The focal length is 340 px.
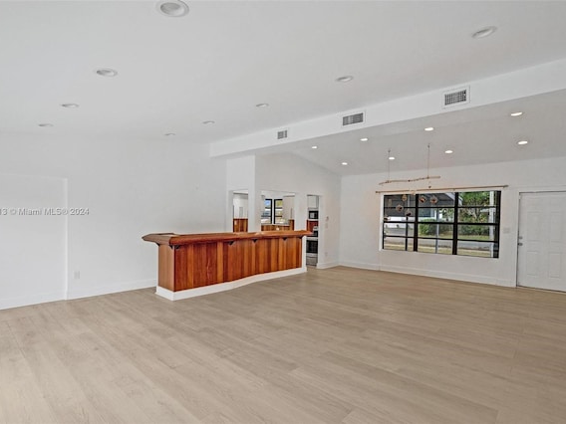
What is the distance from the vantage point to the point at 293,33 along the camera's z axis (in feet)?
8.01

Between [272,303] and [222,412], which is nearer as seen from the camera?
[222,412]

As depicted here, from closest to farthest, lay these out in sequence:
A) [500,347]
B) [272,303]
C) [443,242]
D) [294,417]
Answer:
[294,417], [500,347], [272,303], [443,242]

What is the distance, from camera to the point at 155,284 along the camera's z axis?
6463 mm

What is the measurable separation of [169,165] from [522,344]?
6.08m

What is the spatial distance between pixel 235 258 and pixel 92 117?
3287 millimetres

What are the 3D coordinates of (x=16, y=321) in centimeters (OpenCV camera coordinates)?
(-340, 141, 433)

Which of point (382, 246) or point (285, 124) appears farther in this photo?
point (382, 246)

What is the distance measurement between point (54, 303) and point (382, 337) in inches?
190

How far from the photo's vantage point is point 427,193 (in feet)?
26.7

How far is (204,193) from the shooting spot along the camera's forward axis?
7177 mm

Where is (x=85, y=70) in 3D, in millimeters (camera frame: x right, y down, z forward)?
(-1721, -1234, 2956)

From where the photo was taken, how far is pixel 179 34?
2418 millimetres

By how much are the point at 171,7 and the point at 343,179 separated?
7782mm

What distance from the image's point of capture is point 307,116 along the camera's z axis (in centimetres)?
478

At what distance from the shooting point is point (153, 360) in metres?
3.21

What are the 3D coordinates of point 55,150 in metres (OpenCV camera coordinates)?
(-3.57, -0.96, 5.32)

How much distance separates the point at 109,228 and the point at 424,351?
16.9 ft

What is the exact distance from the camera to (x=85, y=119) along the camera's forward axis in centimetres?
452

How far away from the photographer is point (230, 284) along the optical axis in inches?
245

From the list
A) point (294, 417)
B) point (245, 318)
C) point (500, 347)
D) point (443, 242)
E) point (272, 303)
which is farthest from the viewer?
point (443, 242)

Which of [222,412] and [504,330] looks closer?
[222,412]

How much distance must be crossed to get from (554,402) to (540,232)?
5162 mm
